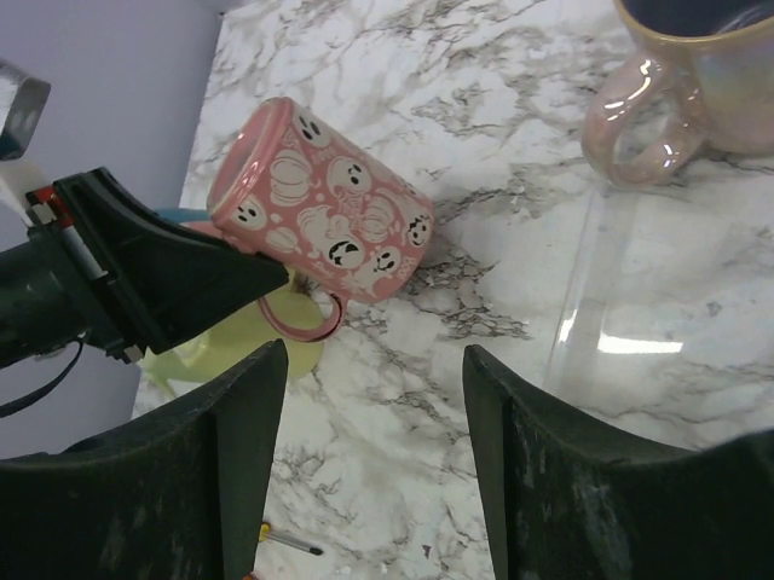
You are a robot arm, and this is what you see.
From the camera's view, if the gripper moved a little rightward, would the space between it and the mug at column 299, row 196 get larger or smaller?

larger

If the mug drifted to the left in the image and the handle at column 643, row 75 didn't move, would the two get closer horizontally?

no

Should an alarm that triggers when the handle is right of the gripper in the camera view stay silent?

no

